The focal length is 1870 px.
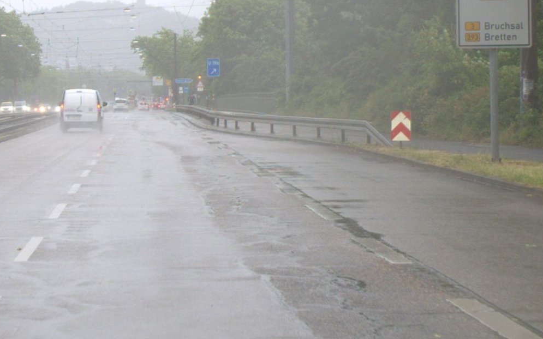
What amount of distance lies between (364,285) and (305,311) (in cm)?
187

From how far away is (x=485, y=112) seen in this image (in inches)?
2144

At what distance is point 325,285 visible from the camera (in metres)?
15.1

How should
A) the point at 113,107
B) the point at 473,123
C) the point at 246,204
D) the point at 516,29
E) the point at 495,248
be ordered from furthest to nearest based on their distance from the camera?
the point at 113,107
the point at 473,123
the point at 516,29
the point at 246,204
the point at 495,248

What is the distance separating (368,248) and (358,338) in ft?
23.2

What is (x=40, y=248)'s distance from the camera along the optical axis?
722 inches

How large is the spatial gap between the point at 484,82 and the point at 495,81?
1.72 feet

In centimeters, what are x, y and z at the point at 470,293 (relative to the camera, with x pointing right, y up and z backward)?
(156, -96, -1480)

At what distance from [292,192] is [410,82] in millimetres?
36442

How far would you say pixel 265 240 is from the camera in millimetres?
19569

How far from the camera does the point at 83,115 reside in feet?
248

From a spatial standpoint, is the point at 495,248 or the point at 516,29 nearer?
the point at 495,248

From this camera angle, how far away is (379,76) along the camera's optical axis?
72749 mm

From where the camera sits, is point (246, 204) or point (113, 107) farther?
point (113, 107)

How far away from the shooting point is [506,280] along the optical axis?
15628 mm

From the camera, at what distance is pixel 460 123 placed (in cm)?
5841

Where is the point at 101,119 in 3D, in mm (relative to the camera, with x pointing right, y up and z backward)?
(-6888, 2026, -75505)

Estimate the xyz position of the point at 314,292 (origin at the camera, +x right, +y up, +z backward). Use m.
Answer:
(0.33, -0.95, -14.59)

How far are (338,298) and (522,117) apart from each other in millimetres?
38687

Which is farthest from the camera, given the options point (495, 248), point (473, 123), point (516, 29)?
point (473, 123)

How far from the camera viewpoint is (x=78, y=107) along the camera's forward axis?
7558 cm

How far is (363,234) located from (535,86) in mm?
33323
